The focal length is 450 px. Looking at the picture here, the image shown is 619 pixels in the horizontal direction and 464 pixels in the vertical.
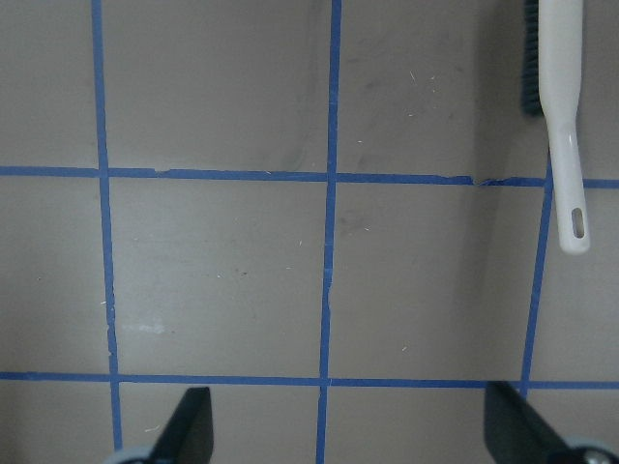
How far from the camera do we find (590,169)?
0.482 meters

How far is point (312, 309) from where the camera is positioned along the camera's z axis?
510 mm

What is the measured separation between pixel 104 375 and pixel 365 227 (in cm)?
34.7

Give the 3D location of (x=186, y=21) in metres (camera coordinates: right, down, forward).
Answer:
(-0.126, -0.214, 0.452)

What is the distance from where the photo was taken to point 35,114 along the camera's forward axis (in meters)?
0.468

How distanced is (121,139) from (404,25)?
1.037ft

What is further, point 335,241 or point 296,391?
point 296,391

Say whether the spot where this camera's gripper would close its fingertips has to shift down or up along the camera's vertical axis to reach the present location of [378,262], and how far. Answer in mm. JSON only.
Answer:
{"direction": "up", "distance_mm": 26}

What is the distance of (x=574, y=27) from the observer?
0.411 meters

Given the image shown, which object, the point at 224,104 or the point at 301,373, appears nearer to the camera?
the point at 224,104

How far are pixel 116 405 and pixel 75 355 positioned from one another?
7.6cm

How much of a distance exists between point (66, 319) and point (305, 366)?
0.913 ft

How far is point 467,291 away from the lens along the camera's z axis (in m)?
0.506

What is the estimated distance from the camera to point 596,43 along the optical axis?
457 mm

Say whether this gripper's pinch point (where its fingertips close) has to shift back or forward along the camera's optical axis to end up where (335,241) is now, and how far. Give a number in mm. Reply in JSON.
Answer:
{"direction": "forward", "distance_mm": 335}

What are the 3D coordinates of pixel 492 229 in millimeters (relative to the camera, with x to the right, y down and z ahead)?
(200, -5, 494)

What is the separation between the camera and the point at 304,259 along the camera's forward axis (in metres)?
0.499

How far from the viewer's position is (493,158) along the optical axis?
0.479m

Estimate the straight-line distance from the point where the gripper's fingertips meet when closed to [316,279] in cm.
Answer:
34.3

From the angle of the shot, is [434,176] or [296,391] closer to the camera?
[434,176]

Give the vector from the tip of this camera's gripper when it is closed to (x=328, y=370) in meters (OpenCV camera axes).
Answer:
(0.008, 0.102, 0.363)

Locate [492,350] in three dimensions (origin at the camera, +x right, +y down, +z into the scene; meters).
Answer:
(0.211, 0.135, 0.520)

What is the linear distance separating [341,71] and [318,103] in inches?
1.59

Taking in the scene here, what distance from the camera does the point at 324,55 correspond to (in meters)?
0.459

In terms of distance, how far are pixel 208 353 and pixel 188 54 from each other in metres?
0.327
